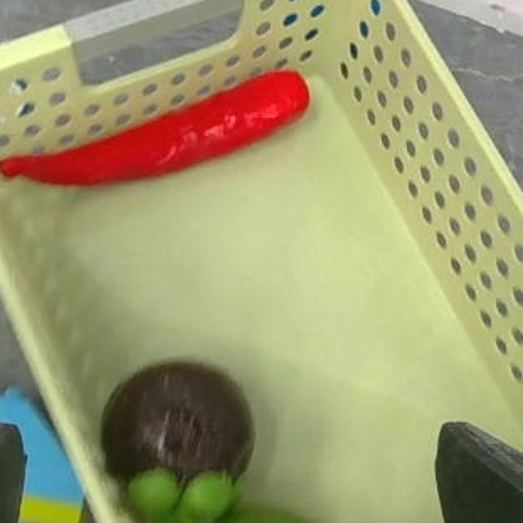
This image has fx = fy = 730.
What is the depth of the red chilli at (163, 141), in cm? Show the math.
Physical size ≈ 13.9 cm
Edges: (41, 181), (308, 94)
Size in pixels = √((308 - 41)² + (181 - 94)²) = 281 px
Depth = focal length × physical size / size in pixels = 730 × 13.9 / 281 = 36.1 cm
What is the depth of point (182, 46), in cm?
35.4
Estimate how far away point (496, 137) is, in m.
0.409
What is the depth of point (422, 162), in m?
0.349
